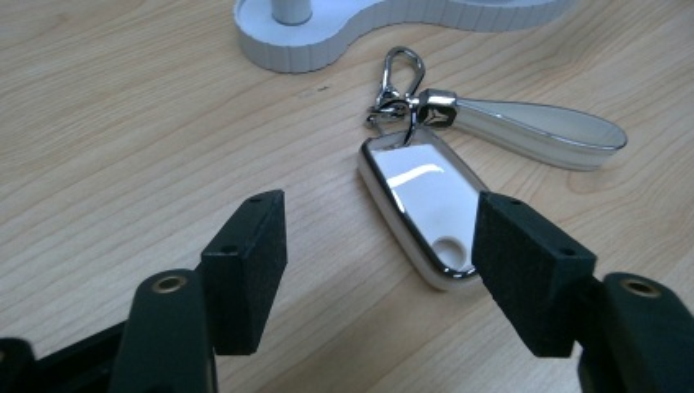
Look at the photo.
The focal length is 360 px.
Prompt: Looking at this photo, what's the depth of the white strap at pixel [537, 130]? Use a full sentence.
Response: The range from the camera to the white strap at pixel [537, 130] is 154 millimeters.

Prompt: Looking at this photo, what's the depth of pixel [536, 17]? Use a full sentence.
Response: The range from the camera to pixel [536, 17] is 205 millimeters.

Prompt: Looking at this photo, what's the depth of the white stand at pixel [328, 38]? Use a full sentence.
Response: The range from the camera to the white stand at pixel [328, 38] is 171 millimeters.

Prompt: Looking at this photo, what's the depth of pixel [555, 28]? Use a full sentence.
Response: The range from the camera to pixel [555, 28] is 212 millimeters.

